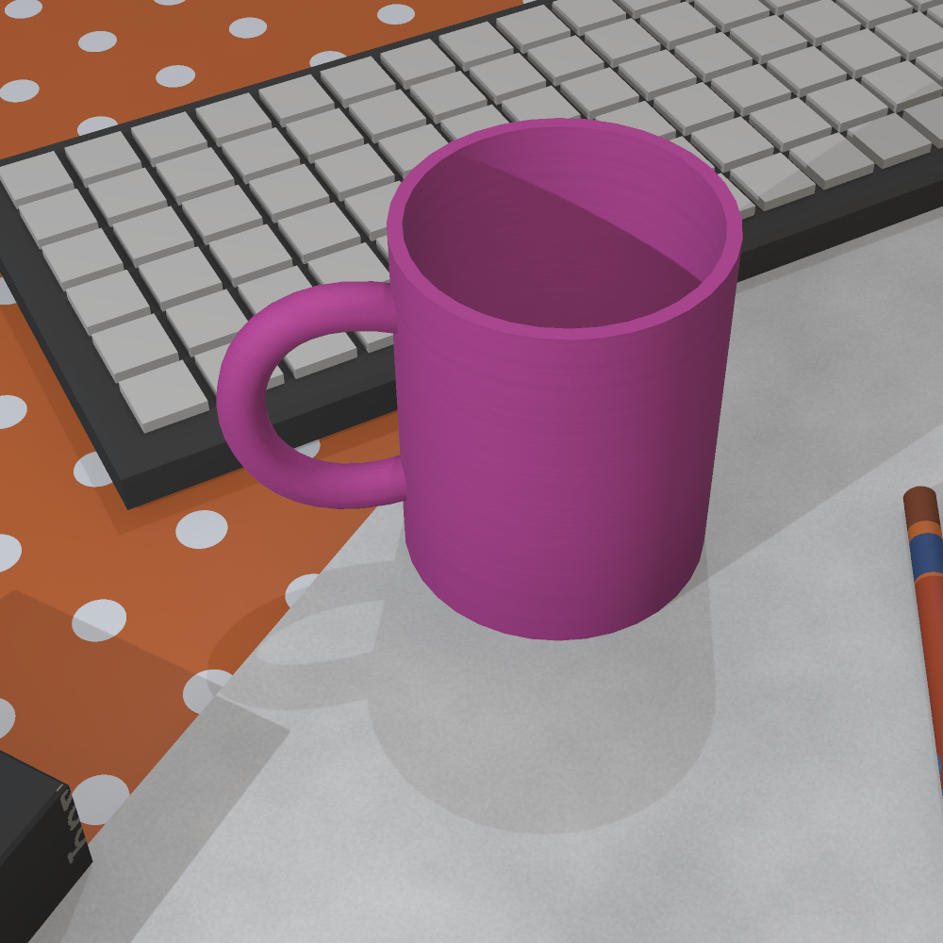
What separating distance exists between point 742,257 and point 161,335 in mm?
148

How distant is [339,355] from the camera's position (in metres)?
0.414

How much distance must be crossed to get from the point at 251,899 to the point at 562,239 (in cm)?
15.2

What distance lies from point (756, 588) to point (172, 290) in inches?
6.33

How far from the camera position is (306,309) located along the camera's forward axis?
1.097ft

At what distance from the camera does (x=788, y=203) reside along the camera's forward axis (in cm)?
45.7

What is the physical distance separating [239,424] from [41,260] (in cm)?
12.1

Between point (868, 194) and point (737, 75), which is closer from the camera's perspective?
point (868, 194)

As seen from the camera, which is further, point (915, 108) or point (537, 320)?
point (915, 108)

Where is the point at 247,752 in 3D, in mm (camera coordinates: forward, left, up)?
(353, 45, -57)

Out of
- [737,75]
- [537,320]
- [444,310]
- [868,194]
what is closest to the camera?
[444,310]

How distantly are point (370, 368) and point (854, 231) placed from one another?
0.459 ft

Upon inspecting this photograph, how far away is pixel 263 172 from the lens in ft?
1.527

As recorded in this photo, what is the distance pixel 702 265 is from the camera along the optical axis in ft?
1.166

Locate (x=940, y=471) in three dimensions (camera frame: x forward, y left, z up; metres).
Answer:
(0.405, -0.109, 0.000)

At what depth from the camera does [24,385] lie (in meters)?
0.433

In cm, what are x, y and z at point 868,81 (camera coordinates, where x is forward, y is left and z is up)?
(49.1, -11.1, 11.0)

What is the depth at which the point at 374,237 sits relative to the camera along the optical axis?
17.62 inches

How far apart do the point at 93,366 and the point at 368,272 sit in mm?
71

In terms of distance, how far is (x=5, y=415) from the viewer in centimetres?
42.5

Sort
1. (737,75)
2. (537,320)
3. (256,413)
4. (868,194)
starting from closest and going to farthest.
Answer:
(256,413) → (537,320) → (868,194) → (737,75)

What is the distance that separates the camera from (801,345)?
1.430 ft
